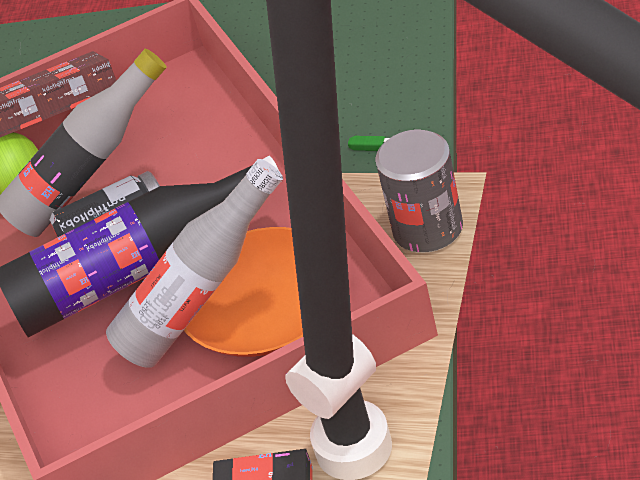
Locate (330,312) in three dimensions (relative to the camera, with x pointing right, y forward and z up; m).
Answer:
(0.008, 1.178, -0.058)

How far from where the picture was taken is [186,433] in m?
1.364

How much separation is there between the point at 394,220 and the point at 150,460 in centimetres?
35.0

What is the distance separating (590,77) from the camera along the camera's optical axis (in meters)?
0.850

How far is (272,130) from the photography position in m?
1.685

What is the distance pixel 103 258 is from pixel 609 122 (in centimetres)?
146.5

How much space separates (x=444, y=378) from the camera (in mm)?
1399

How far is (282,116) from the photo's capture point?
3.316 ft

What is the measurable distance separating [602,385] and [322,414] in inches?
43.30

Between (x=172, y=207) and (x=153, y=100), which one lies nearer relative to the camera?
(x=172, y=207)

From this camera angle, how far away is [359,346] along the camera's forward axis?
4.165ft

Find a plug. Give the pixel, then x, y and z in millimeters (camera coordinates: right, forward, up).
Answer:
[366, 143], at (52, 1643, 107)

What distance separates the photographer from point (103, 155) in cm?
155.9

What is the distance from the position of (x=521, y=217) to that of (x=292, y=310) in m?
1.155

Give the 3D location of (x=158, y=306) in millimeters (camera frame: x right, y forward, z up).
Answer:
(-153, 1406, -63)

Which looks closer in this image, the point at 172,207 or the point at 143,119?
the point at 172,207

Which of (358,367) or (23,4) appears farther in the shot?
(23,4)

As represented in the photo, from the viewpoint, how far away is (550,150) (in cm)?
268.2
